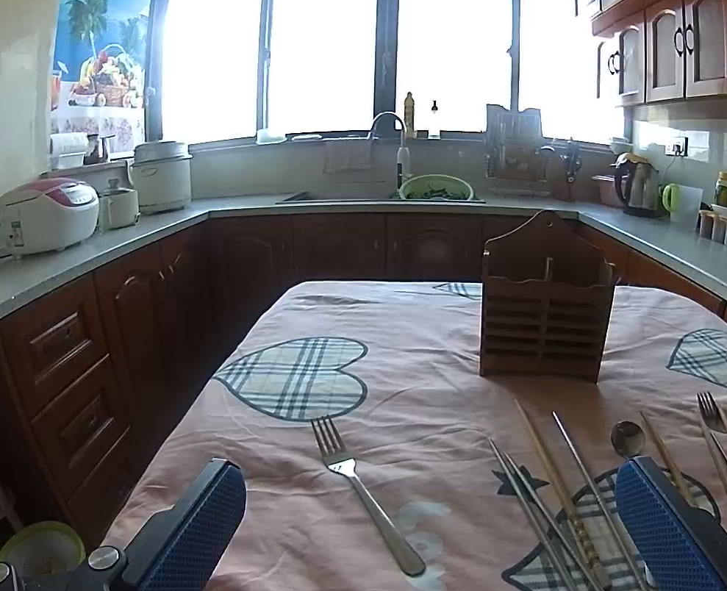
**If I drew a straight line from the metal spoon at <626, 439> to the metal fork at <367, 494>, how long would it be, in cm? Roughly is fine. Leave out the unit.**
23

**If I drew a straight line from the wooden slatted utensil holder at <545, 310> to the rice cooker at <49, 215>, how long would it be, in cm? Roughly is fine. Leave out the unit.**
128

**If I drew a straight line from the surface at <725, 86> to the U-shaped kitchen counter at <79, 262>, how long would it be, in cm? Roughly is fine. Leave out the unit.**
179

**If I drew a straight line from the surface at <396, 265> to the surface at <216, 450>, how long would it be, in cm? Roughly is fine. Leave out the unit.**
136

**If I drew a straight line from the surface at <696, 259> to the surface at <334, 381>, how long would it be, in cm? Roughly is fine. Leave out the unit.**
89

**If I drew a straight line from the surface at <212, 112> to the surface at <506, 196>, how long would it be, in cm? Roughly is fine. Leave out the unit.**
165

